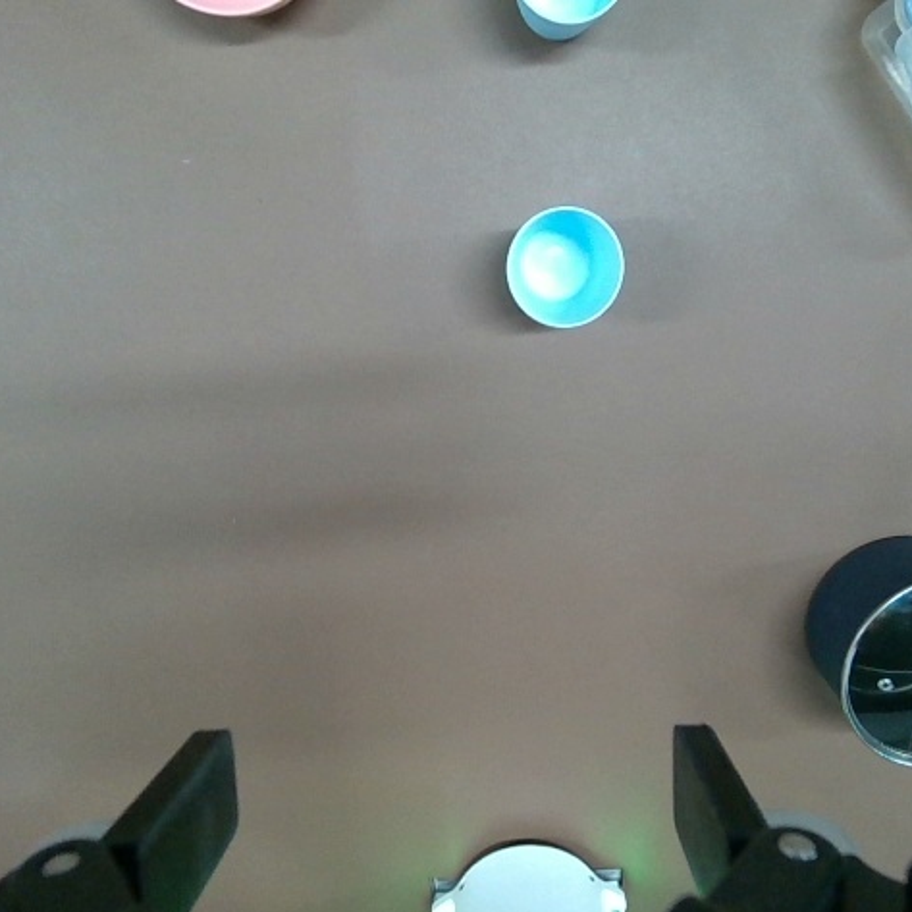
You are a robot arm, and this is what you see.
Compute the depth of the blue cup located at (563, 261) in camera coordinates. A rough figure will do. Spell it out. fifty-five centimetres
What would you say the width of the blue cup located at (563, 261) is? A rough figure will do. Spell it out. eight centimetres
